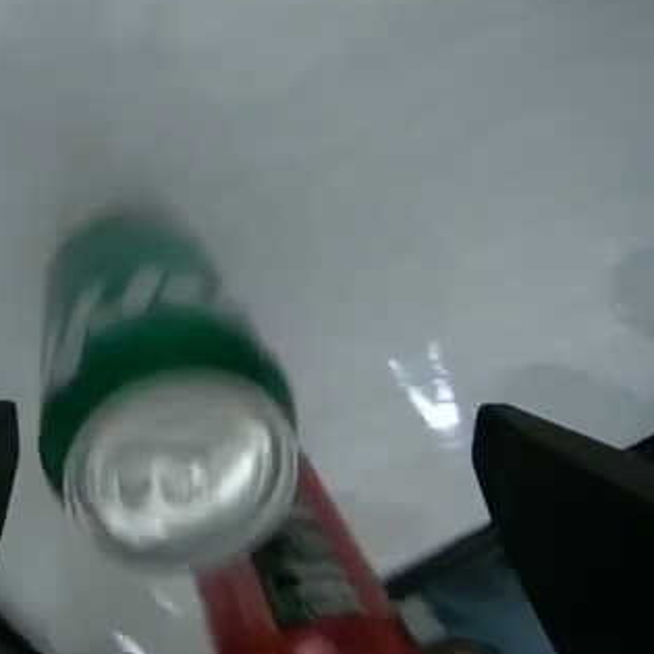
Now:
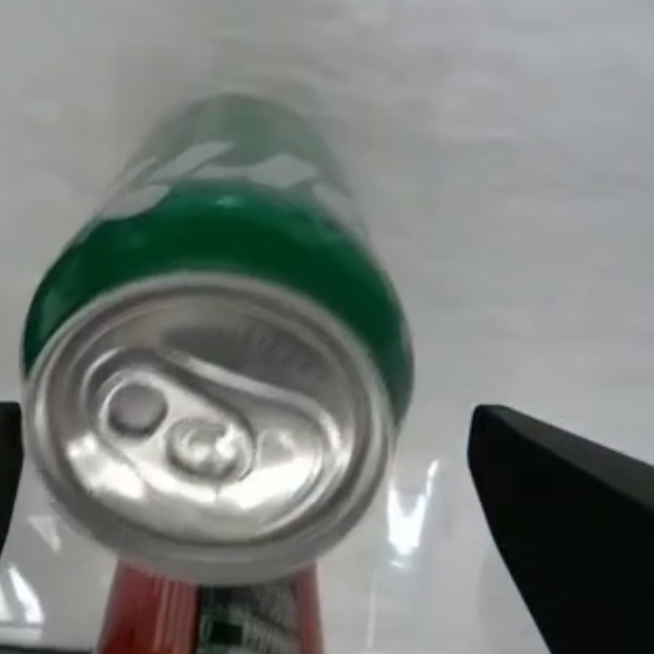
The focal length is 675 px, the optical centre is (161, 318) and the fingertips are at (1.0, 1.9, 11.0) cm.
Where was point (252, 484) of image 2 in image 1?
[220, 484]
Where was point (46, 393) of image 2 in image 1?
[80, 505]
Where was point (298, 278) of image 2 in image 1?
[183, 357]
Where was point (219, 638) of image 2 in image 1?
[283, 584]
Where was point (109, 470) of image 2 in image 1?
[139, 529]
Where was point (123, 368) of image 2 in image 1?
[113, 464]
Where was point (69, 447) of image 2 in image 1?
[111, 531]
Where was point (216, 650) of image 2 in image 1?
[287, 592]
